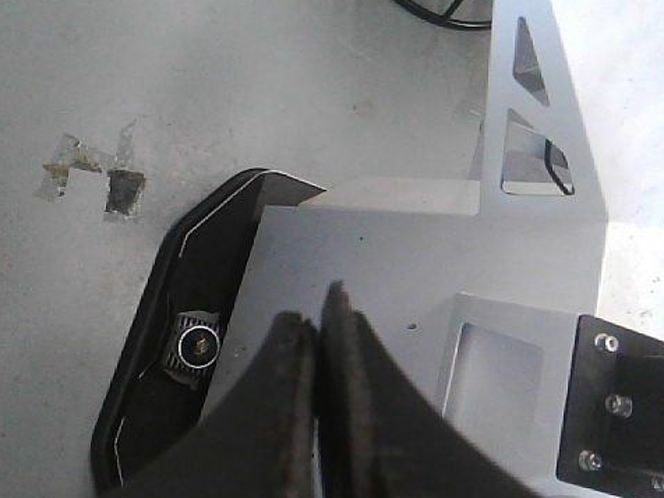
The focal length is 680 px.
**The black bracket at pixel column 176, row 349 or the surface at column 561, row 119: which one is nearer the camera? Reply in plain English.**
Closer: the surface at column 561, row 119

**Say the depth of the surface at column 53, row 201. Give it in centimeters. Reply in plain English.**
Roughly 93.0 cm from the viewpoint.

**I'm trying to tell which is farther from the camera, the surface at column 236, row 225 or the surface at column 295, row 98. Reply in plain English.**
The farther one is the surface at column 295, row 98.

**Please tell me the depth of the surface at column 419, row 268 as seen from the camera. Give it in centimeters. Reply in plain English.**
The camera is 58.3 cm from the surface at column 419, row 268.

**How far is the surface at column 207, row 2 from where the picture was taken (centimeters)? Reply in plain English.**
It's roughly 104.6 cm from the lens.

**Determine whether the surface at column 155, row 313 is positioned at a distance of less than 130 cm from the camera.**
yes

